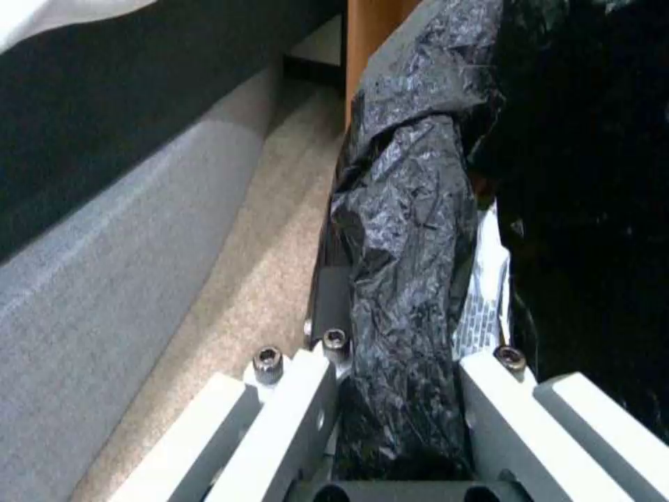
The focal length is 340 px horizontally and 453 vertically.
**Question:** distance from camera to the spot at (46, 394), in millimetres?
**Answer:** 298 millimetres

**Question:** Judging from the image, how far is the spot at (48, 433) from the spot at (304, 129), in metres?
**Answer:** 0.653 metres

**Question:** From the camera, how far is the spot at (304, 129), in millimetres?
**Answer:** 825 millimetres

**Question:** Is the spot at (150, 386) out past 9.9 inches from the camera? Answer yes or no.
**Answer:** yes

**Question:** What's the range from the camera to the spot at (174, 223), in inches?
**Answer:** 16.9 inches

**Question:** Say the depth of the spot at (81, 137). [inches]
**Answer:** 11.5 inches

